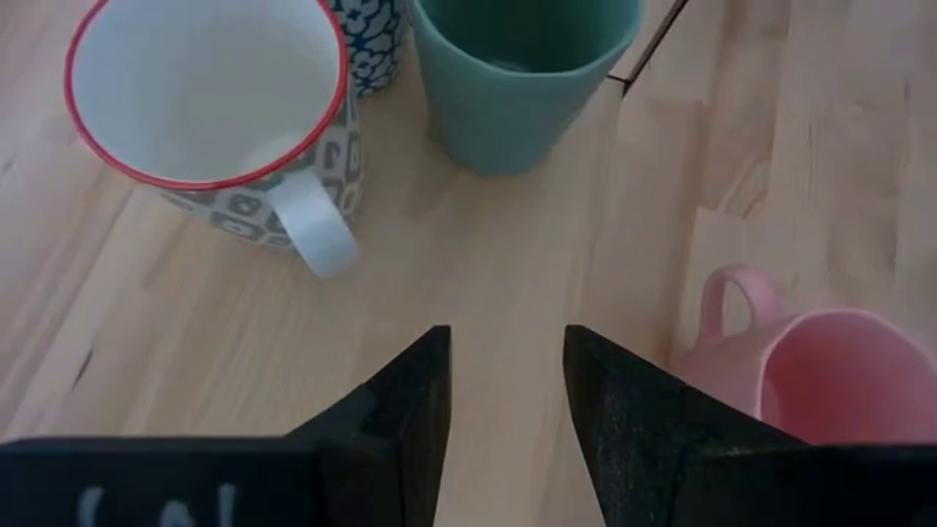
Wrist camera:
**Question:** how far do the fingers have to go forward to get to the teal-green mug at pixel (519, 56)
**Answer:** about 18.9 centimetres

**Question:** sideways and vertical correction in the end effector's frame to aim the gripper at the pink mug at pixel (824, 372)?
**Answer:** right by 16.9 centimetres, down by 7.6 centimetres

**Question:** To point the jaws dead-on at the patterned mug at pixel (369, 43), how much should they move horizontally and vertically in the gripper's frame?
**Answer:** left by 5.8 centimetres, up by 7.9 centimetres

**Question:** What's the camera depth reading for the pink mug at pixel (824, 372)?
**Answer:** about 23.9 centimetres

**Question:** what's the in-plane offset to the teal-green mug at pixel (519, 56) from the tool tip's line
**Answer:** right by 1.5 centimetres, up by 7.6 centimetres

